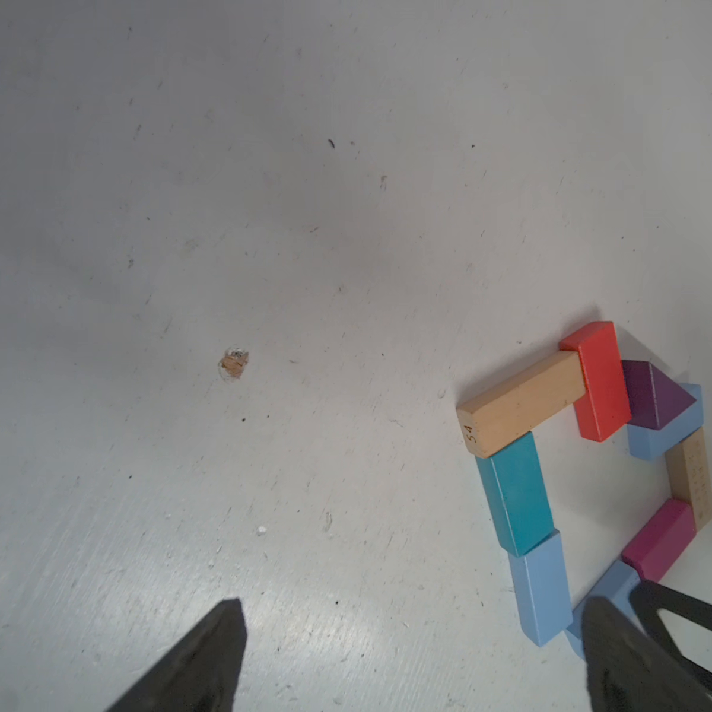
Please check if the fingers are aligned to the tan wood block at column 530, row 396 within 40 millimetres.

No.

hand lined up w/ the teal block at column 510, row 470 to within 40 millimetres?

No.

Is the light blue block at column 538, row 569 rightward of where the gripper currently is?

Yes.

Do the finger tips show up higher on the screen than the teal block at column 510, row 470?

No.

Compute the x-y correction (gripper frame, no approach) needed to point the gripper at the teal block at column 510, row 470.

Right 68 millimetres / down 51 millimetres.

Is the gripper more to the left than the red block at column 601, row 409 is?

Yes.

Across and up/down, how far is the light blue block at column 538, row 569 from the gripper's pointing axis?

Right 90 millimetres / down 111 millimetres.

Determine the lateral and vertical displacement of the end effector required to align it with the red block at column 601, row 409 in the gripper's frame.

Right 131 millimetres / down 38 millimetres.

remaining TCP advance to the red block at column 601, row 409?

About 141 millimetres.

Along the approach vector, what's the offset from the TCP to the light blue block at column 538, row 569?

About 95 millimetres.

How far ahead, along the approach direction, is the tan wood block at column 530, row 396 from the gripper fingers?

About 123 millimetres.

